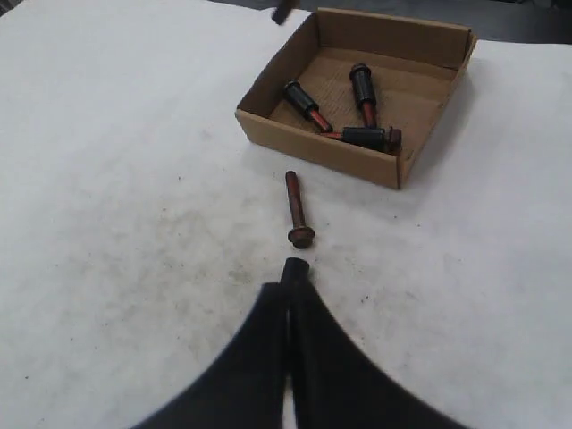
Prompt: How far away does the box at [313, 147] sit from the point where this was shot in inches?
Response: 14.1 in.

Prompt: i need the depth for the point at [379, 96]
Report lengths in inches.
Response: 16.0 in.

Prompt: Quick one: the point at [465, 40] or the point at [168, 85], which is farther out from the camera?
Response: The point at [168, 85].

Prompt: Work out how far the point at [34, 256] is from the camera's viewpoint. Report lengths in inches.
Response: 15.3 in.

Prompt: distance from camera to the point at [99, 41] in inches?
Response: 22.6 in.

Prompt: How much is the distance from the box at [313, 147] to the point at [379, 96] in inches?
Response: 3.8 in.

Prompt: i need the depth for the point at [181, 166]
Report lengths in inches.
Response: 16.2 in.

